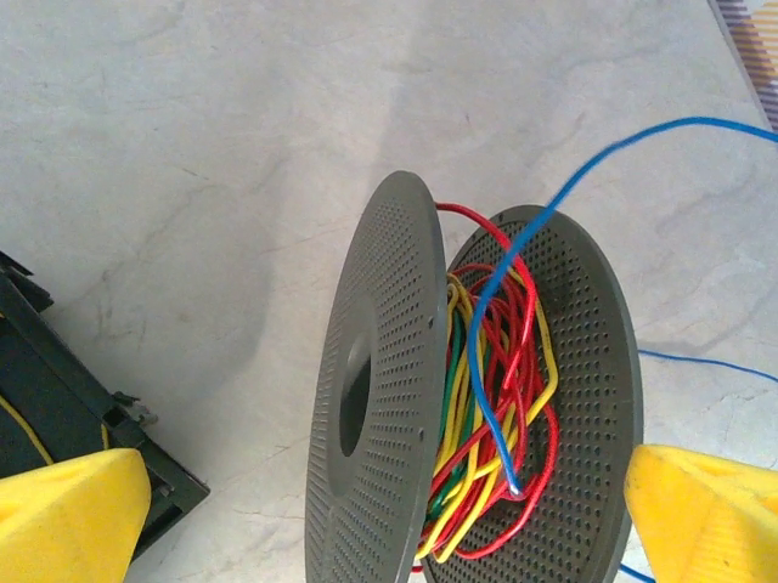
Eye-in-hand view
Query: From the jaws, how far left or right is the spool?
Result: 0.2 inches to the right
Query: Where does the perforated disc near (390, 482) sit relative to the end effector, in its frame, along all three axes?
[a] 0.1 inches to the right, 1.6 inches up and 1.4 inches forward
[b] 0.1 inches to the right, 1.6 inches down and 1.4 inches forward
Result: [b] 0.1 inches to the right, 1.6 inches down and 1.4 inches forward
Query: How far does the hand need to go straight ahead to be even with the spool?
[a] 2.8 inches
[b] 3.9 inches
[c] 2.0 inches
Result: [c] 2.0 inches
